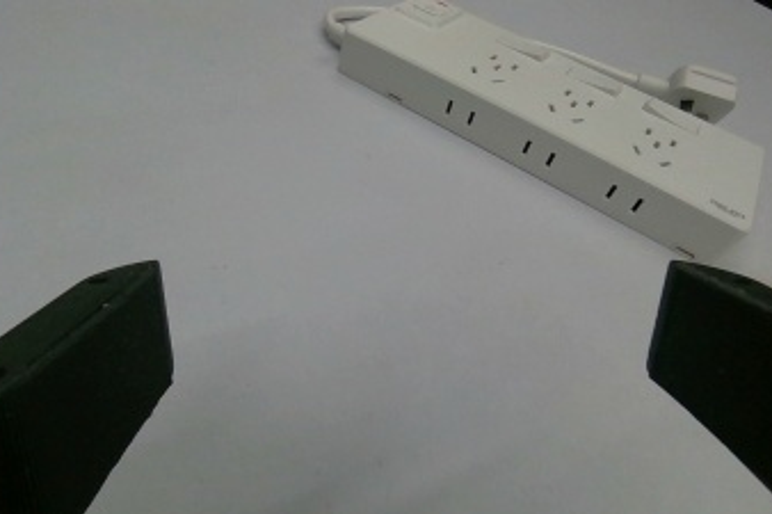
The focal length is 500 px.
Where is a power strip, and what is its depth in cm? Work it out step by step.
Position in the image: (647, 163)
Endpoints: (349, 25), (752, 215)
Size in the image = sqrt((752 - 349)^2 + (215 - 25)^2) = 446 px
Physical size ≈ 21.2 cm
Depth = focal length * physical size / size in the image = 500 * 21.2 / 446 = 23.8 cm
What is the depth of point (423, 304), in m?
0.178
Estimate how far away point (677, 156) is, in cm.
23.4
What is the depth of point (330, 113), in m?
0.246
